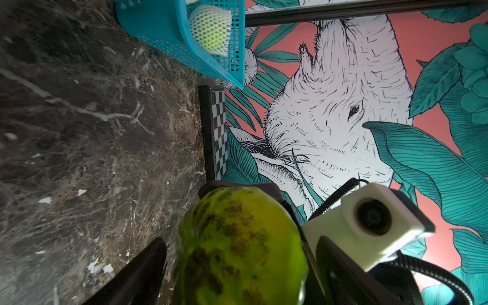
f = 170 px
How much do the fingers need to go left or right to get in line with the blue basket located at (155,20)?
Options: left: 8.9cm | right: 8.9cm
left: 8.9cm
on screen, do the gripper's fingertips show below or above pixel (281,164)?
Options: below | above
below
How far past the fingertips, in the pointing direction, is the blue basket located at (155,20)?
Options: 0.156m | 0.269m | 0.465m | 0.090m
0.156m
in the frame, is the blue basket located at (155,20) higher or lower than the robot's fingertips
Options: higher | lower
higher
